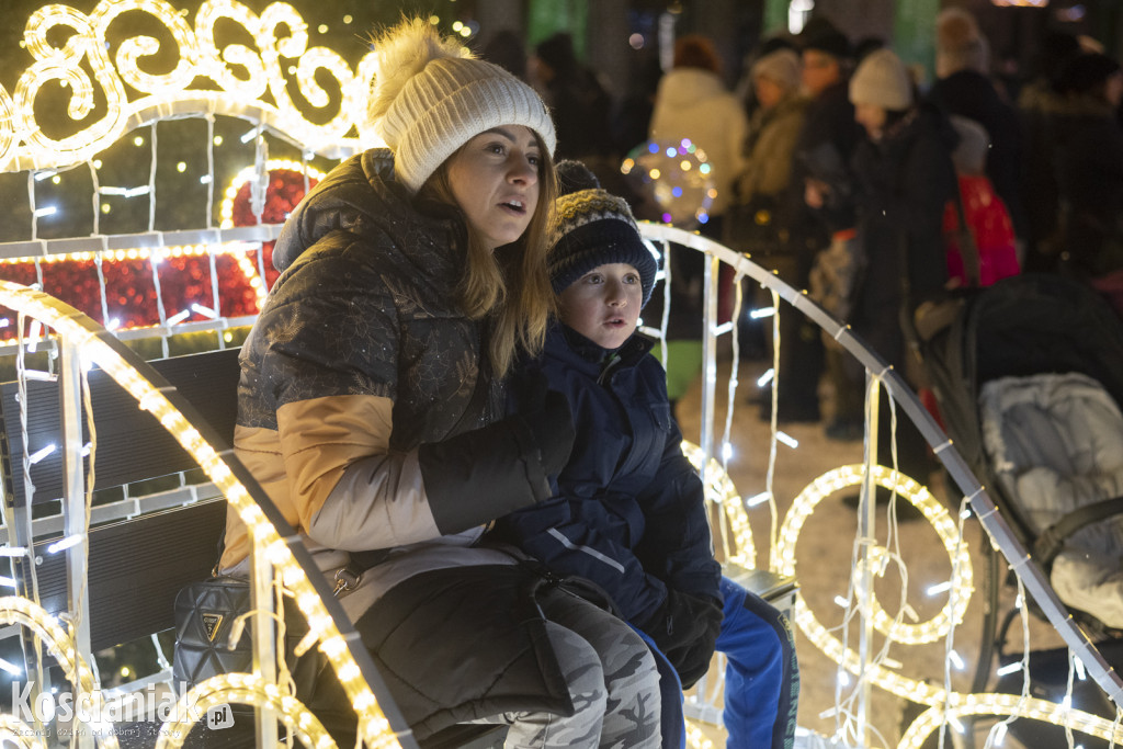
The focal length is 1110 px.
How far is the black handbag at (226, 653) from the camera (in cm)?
176.6
